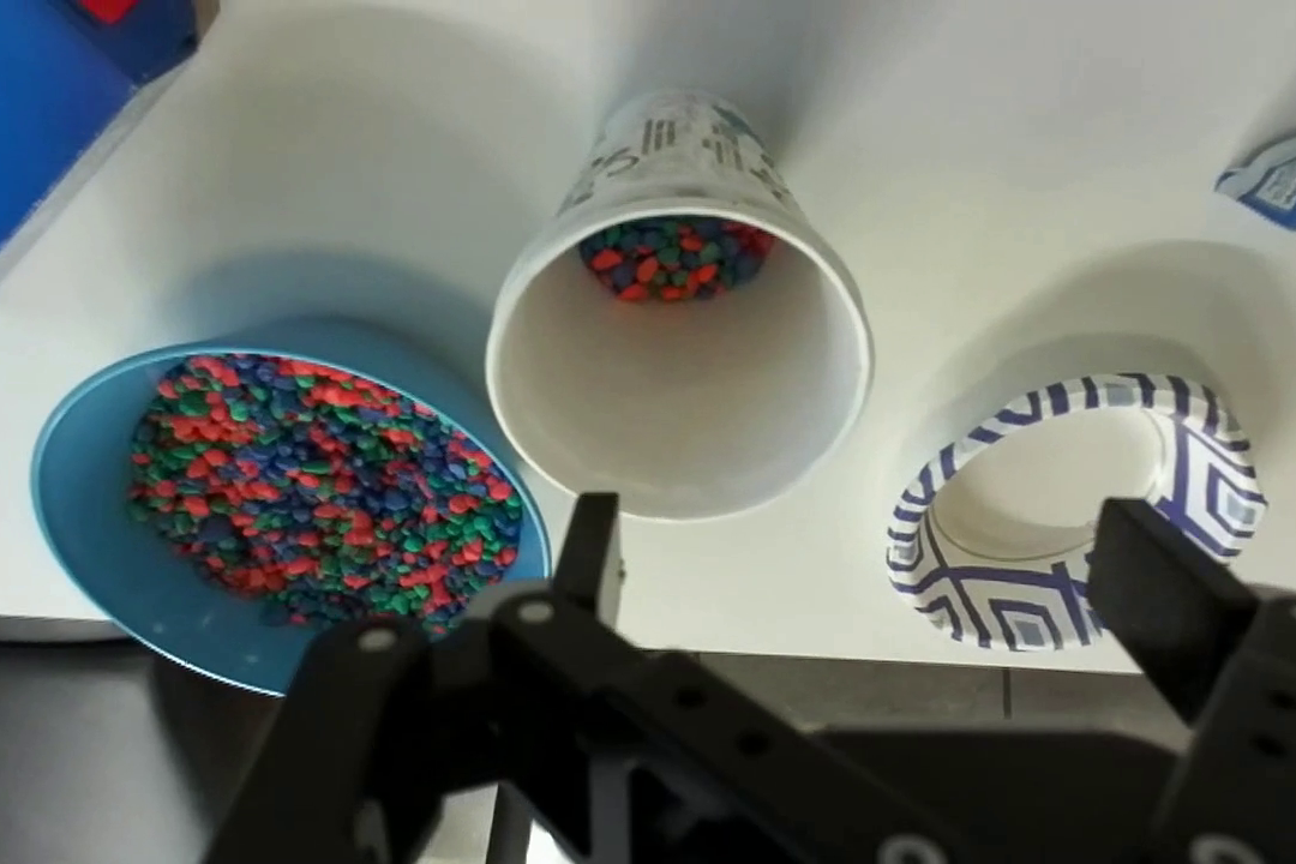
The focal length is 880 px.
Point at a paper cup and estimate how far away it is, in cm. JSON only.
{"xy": [677, 403], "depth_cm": 25.8}
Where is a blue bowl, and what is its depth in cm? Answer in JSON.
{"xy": [197, 625], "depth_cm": 35.4}
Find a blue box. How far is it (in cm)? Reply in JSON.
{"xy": [33, 73], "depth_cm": 23.7}
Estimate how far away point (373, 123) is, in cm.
28.7
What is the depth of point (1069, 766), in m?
0.09
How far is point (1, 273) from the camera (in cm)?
30.5
